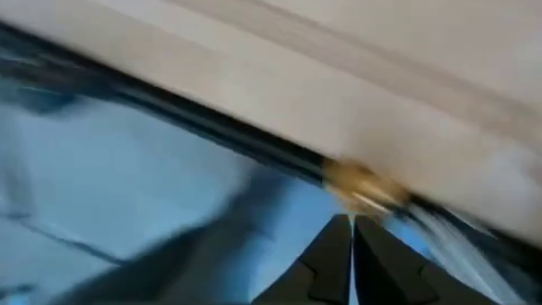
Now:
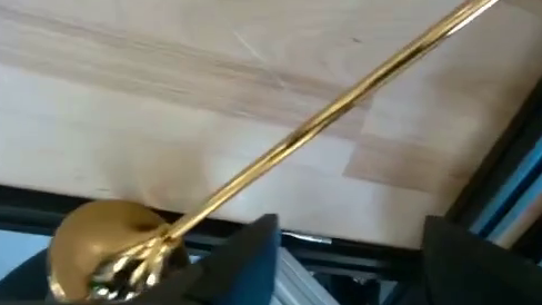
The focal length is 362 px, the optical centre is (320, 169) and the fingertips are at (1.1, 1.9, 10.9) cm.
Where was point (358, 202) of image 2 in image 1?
[521, 195]
